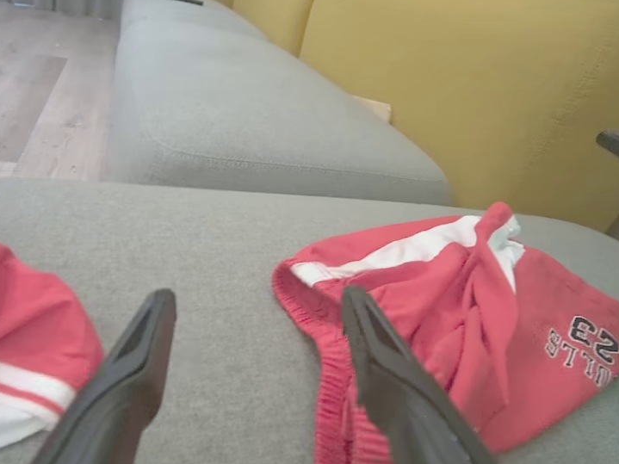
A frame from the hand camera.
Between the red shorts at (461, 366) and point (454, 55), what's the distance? 32.6 in
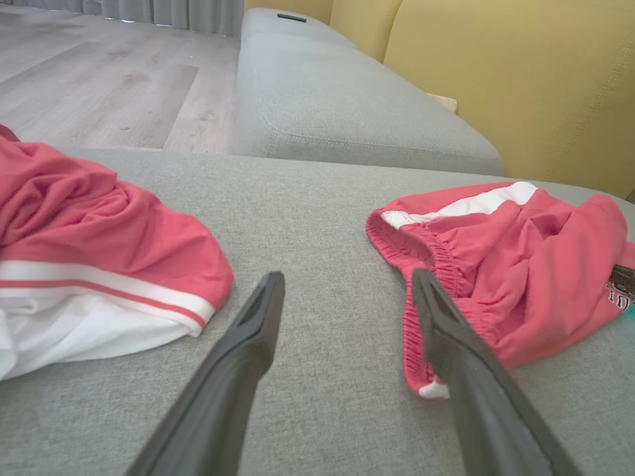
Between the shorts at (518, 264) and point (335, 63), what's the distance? 35.1 in
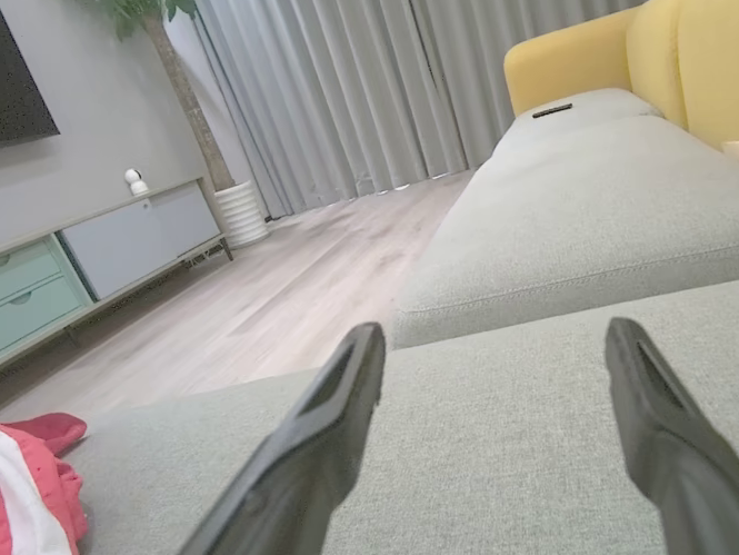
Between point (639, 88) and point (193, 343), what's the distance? 77.9 in
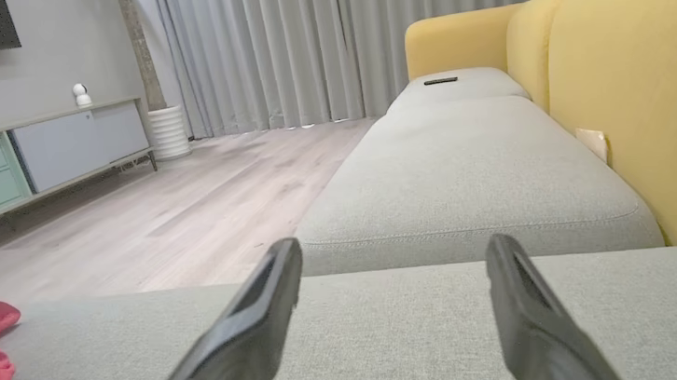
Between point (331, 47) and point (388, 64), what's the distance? 18.9 in
